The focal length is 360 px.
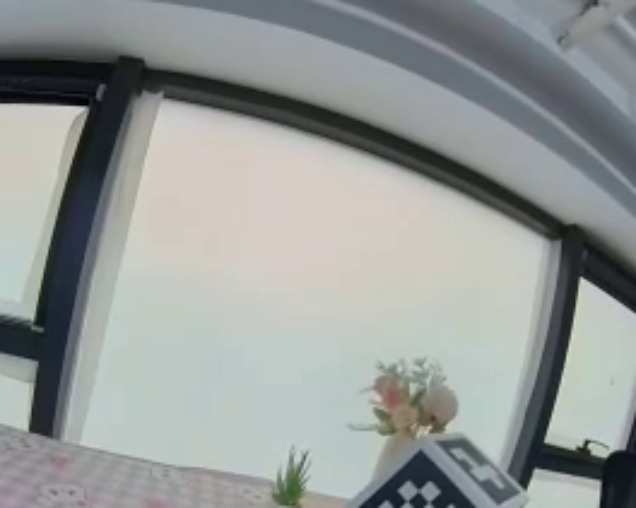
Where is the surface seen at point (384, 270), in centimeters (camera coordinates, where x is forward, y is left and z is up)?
(124.2, -21.6, -5.1)

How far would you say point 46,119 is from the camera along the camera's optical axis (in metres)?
1.00

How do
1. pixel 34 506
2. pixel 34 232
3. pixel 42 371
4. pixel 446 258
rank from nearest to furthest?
pixel 34 506, pixel 42 371, pixel 34 232, pixel 446 258

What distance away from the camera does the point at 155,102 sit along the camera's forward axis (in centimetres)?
112.0

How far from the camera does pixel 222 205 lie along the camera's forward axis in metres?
1.13

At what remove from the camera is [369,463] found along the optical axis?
109.8cm

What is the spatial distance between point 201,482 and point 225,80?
1.14m

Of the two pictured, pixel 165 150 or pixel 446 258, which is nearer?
pixel 165 150

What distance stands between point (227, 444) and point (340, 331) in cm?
50.6

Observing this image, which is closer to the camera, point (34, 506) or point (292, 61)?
point (34, 506)

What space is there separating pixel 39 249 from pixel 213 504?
0.93 metres

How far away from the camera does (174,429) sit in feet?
3.08

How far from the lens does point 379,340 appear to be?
1.19m

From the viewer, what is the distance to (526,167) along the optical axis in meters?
1.24

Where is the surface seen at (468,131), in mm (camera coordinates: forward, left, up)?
(1166, -456, 384)

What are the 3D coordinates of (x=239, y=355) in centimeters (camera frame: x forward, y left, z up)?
(104.6, 22.9, -29.6)

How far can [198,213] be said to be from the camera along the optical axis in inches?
43.38

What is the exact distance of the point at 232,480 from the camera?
23.90 inches

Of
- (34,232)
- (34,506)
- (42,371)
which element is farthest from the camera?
(34,232)

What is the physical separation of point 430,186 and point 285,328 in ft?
2.36

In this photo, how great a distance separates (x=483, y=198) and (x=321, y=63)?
745 mm

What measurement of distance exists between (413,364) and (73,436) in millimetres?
985
